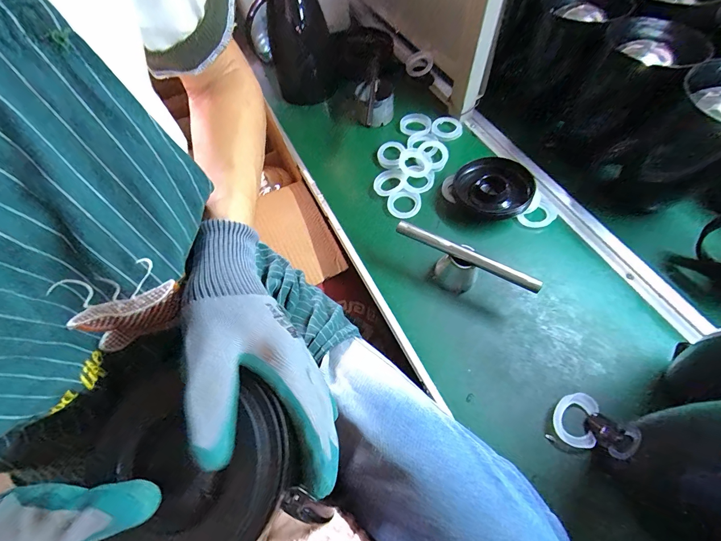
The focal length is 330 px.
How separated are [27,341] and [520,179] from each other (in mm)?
588

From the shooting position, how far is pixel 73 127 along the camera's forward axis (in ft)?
0.475

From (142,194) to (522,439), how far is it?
0.448m

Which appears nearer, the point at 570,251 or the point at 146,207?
the point at 146,207

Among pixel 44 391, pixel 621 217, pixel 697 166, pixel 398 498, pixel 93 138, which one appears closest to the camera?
pixel 93 138

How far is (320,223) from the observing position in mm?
612

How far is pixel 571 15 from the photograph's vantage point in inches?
21.52

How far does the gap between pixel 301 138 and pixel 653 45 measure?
0.615 meters

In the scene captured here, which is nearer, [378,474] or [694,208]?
[378,474]

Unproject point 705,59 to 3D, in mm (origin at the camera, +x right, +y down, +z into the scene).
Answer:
(438, -267, 422)

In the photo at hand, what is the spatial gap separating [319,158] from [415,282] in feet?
1.262

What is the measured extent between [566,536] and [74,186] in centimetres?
41.0

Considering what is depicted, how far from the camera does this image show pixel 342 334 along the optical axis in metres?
0.395

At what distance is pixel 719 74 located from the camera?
0.442m

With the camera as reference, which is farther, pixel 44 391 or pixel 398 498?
pixel 398 498

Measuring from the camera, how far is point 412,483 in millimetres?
281

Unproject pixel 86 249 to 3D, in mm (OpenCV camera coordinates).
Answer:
(-140, -11, 170)

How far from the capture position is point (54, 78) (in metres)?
0.133

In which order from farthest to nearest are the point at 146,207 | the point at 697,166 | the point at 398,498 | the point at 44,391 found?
1. the point at 697,166
2. the point at 398,498
3. the point at 44,391
4. the point at 146,207

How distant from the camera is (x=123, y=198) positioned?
17.3cm

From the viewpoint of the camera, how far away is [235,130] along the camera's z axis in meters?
0.282

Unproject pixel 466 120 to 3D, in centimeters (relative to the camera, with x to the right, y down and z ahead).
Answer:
(21.2, -30.0, 66.6)

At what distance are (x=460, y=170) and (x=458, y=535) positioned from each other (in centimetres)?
51.5
